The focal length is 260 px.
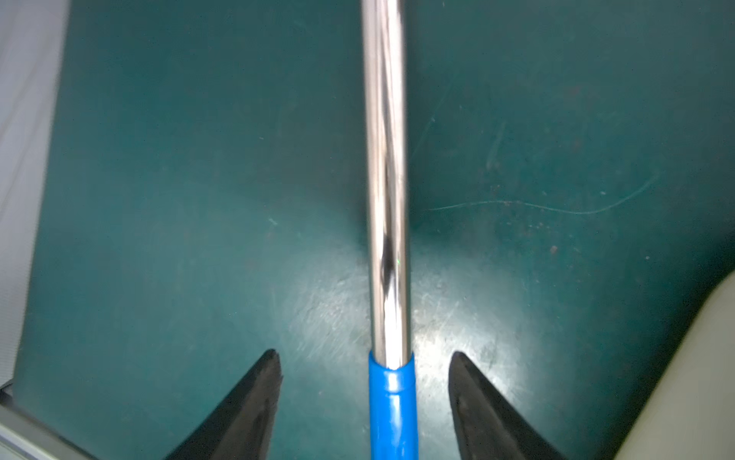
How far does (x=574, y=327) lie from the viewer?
5.35 inches

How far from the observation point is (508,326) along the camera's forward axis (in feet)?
0.463

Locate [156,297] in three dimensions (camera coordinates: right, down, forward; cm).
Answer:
(-14.2, 4.7, 17.6)

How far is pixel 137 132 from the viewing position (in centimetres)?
16.2

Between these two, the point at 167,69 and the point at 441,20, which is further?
the point at 167,69

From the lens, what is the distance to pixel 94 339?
188mm

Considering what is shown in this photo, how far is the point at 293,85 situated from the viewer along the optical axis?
14.3cm

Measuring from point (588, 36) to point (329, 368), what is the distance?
0.214 m

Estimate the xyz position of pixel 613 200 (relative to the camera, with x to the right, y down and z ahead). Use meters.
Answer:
(0.122, -0.011, 0.125)

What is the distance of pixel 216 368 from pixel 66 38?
0.221 metres

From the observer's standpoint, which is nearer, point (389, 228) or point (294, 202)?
point (389, 228)

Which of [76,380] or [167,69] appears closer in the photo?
[167,69]

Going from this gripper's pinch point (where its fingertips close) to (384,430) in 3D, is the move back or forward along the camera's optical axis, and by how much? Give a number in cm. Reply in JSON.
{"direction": "forward", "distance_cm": 3.8}

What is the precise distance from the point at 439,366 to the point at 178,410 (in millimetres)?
187

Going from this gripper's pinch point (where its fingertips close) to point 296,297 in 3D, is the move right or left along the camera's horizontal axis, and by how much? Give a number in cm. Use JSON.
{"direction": "left", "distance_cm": 4.2}

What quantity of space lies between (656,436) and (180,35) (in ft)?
1.041

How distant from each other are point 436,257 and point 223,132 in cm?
14.2

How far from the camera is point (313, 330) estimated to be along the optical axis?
0.526 ft

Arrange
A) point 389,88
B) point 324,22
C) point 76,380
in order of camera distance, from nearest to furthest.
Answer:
point 389,88 < point 324,22 < point 76,380

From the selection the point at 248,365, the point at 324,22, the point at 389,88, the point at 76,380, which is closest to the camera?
the point at 389,88

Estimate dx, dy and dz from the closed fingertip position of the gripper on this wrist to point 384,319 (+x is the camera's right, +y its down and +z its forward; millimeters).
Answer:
(10, -6, 34)

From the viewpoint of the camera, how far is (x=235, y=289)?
0.165m

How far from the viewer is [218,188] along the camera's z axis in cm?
15.8

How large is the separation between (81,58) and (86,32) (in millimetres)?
15

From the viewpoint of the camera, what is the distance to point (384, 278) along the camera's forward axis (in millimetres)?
126

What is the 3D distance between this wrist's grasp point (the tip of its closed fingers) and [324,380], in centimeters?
8.4

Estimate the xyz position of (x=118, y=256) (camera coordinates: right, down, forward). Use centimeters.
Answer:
(-16.9, 2.1, 17.6)
